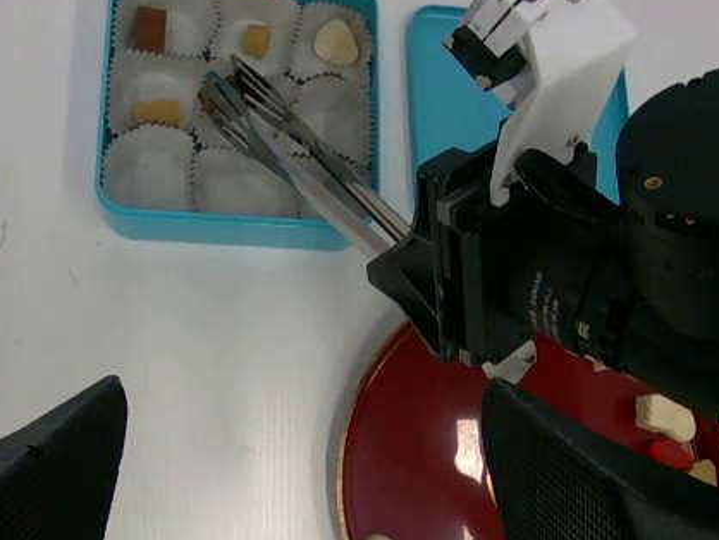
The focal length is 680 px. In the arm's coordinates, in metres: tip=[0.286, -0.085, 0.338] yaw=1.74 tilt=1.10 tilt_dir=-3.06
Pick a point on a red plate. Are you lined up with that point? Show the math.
Red plate: pixel (413, 487)
Going straight down, the gripper lands at: (226, 436)
Offset right in the picture ≈ 0.131 m
Offset up in the picture ≈ -0.036 m
Picture right, in the arm's axes = (cos(yaw), sin(yaw)) = (cos(1.74), sin(1.74)) = (-0.168, 0.986)
Picture up, in the arm's axes = (-sin(yaw), cos(yaw)) = (-0.986, -0.168)
Move = offset right × picture right + offset up × picture up = 0.131 × (-0.168, 0.986) + (-0.036) × (-0.986, -0.168) = (0.013, 0.135) m
Target = tip + move = (0.286, -0.085) + (0.013, 0.135) = (0.299, 0.050) m
Length of the move = √(0.013² + 0.135²) = 0.136 m
Lined up (within 0.02 m)? 0.136 ≥ 0.02, so no
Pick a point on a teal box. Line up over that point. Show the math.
Teal box: pixel (219, 229)
Going straight down, the gripper lands at: (226, 436)
Offset right in the picture ≈ -0.010 m
Offset up in the picture ≈ 0.132 m
Picture right, in the arm's axes = (cos(yaw), sin(yaw)) = (cos(1.74), sin(1.74)) = (-0.168, 0.986)
Picture up, in the arm's axes = (-sin(yaw), cos(yaw)) = (-0.986, -0.168)
Move = offset right × picture right + offset up × picture up = -0.010 × (-0.168, 0.986) + 0.132 × (-0.986, -0.168) = (-0.128, -0.032) m
Target = tip + move = (0.286, -0.085) + (-0.128, -0.032) = (0.158, -0.117) m
Length of the move = √((-0.128)² + (-0.032)²) = 0.132 m
Already lined up (within 0.02 m)? 0.132 ≥ 0.02, so no
